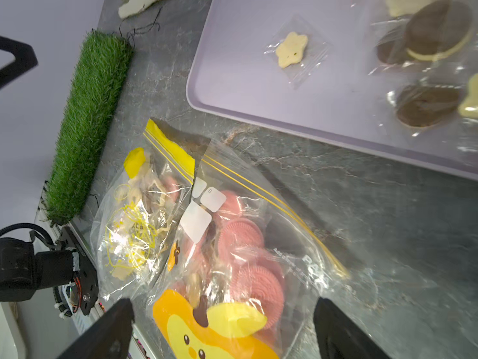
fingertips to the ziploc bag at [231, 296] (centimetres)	9.0
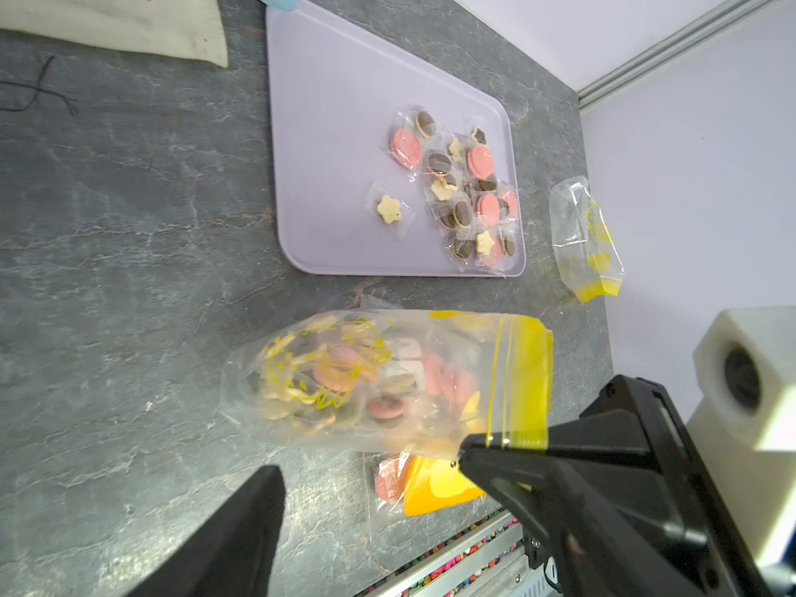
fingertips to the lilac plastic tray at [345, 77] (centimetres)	39.9
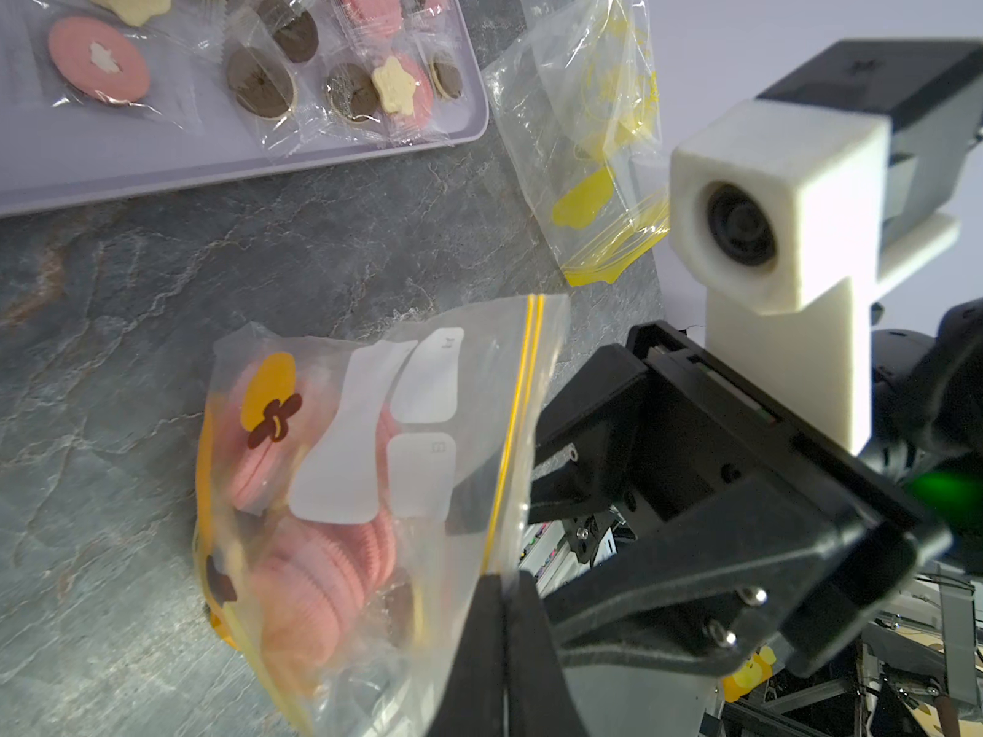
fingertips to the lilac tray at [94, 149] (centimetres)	23.2
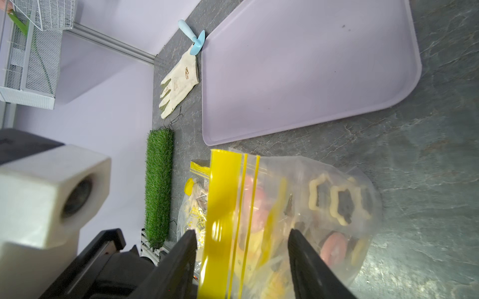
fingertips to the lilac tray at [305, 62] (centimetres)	25.6
